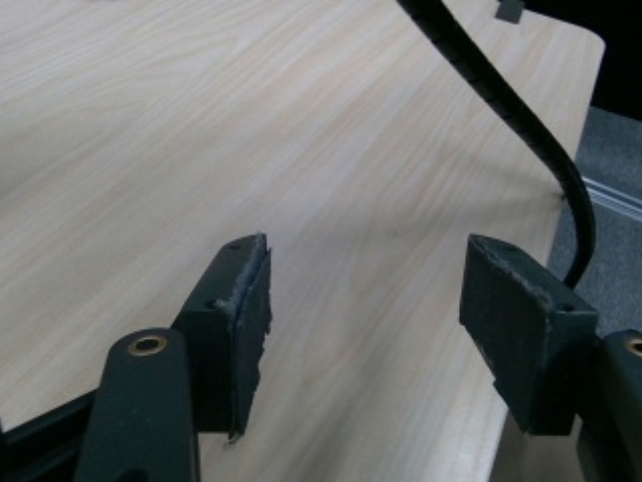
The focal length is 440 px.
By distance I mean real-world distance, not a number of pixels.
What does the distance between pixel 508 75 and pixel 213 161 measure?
0.733 feet

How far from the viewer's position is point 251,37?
0.31 metres

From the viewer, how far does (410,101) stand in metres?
0.28

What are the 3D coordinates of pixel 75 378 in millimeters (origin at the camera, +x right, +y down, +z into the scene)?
(-84, 47, 149)

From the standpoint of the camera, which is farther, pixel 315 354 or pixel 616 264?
pixel 616 264

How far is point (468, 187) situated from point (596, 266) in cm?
97.8

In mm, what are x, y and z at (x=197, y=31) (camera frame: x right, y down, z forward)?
(-87, -148, 306)

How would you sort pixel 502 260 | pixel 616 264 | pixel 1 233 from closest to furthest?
1. pixel 502 260
2. pixel 1 233
3. pixel 616 264

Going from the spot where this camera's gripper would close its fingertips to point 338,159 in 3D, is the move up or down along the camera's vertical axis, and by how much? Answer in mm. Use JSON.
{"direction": "up", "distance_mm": 50}

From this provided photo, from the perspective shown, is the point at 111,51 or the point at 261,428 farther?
the point at 111,51

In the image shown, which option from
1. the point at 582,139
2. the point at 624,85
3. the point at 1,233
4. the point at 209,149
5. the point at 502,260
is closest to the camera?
the point at 502,260

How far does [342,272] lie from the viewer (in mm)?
187

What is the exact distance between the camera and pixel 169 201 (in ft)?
0.67

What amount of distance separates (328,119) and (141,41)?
0.470ft

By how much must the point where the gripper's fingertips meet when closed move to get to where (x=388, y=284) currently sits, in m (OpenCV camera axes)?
(0.016, 0.012, 0.073)

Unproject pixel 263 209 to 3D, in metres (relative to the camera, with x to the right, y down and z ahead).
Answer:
(-0.027, -0.015, 0.206)

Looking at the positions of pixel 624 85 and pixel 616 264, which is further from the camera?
pixel 624 85

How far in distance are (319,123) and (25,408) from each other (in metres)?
0.19

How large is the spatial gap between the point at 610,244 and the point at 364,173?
1.09 m

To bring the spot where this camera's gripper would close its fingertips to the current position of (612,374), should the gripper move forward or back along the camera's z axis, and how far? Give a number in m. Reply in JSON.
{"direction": "back", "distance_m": 0.051}

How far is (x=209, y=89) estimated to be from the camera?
0.26m

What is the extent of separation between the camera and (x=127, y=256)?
0.599 ft

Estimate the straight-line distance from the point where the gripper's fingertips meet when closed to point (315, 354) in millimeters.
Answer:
63

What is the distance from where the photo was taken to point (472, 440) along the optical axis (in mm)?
146

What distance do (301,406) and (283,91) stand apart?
0.631 feet

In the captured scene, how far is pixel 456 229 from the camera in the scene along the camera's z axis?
0.21 m

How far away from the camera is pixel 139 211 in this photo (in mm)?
198
